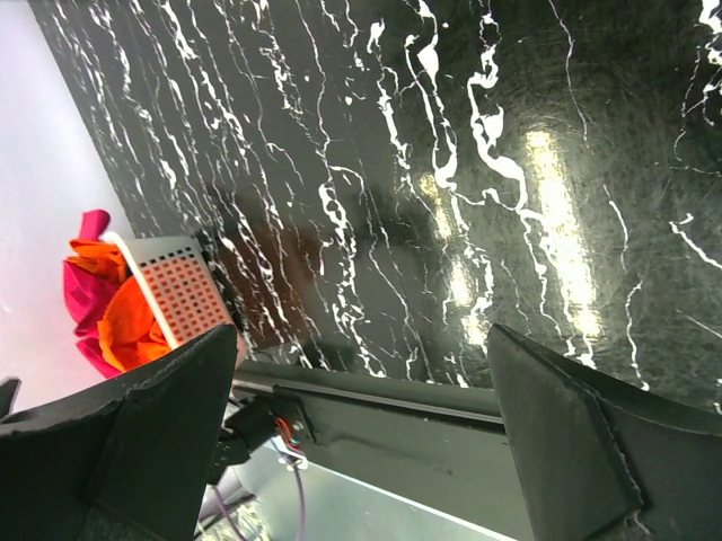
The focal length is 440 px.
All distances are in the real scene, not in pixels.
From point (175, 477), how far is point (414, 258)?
0.924 ft

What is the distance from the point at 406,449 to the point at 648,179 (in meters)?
0.354

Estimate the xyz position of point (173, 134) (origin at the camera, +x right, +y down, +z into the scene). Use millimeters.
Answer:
(-243, -178, 553)

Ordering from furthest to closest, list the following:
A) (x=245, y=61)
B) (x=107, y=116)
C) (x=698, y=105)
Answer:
(x=107, y=116) → (x=245, y=61) → (x=698, y=105)

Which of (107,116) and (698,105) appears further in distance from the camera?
(107,116)

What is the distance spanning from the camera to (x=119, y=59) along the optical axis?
1.891 feet

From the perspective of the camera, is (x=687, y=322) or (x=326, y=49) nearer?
(x=687, y=322)

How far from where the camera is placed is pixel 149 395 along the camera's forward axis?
0.090m

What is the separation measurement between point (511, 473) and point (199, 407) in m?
0.344

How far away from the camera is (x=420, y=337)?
0.396m

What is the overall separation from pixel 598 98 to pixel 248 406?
1.930 feet

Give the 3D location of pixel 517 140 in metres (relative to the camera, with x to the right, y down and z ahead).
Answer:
(0.093, -0.083, 0.270)

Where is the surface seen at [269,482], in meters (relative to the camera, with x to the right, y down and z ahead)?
(-0.178, 0.383, 0.810)

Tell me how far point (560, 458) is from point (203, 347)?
0.092 m

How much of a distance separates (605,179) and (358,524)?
57.6 centimetres

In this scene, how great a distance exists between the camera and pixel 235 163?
487 millimetres

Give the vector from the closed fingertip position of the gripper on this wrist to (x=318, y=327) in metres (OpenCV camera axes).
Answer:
(-0.051, 0.040, 0.351)

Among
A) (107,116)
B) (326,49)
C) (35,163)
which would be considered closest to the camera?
(326,49)

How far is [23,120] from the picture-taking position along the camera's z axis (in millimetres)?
729

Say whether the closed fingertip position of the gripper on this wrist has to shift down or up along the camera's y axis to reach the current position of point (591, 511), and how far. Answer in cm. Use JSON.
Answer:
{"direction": "down", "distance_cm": 2.5}

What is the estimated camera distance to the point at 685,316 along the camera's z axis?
0.802ft

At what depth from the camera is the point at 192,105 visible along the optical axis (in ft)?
1.639

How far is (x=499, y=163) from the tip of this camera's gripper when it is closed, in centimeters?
18.5

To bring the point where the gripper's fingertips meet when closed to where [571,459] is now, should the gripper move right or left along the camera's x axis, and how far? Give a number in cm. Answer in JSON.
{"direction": "right", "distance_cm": 4.4}

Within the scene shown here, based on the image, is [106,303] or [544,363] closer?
[544,363]

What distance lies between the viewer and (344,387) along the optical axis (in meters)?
0.517

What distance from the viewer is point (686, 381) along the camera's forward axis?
25.7cm
